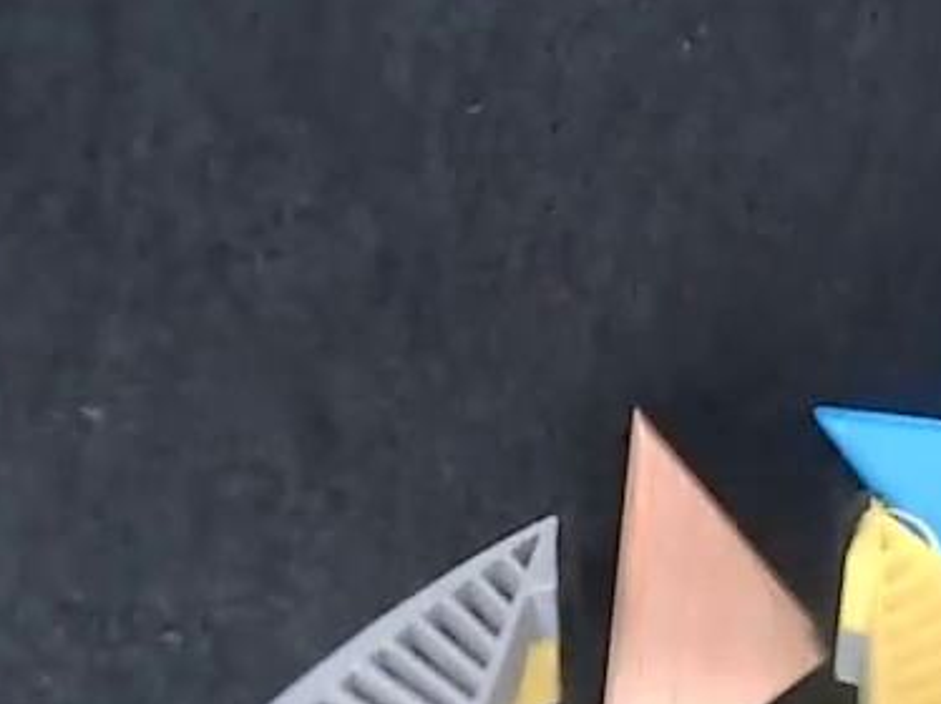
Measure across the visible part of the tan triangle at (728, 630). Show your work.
Physical span ≈ 2.2 cm
Opposite edges: (613, 619), (819, 639)
Span in the image = √((819 − 613)² + (639 − 619)²) = 207 px
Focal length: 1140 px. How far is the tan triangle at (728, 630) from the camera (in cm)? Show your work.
Depth = focal length × physical span / span in the image = 1140 × 2.2 / 207 = 12.1 cm
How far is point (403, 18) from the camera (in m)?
0.115
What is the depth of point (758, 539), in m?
0.127
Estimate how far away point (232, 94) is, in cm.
11.6
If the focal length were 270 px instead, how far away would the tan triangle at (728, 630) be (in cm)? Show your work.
Depth = focal length × physical span / span in the image = 270 × 2.2 / 207 = 2.9 cm
